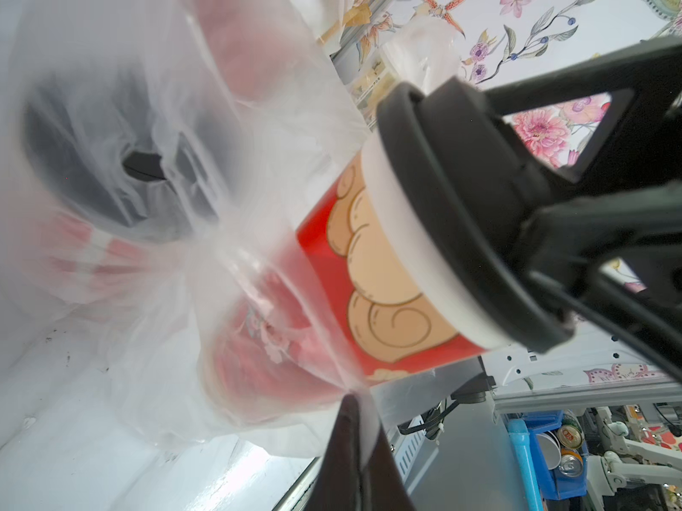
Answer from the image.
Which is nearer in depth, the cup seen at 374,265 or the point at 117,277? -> The cup seen at 374,265.
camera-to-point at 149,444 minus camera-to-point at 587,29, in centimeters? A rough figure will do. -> -27 centimeters.
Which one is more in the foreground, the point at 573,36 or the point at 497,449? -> The point at 573,36.
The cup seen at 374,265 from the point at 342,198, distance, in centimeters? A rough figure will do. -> 2 centimeters.
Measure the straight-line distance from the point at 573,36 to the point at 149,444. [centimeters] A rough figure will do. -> 87 centimeters.
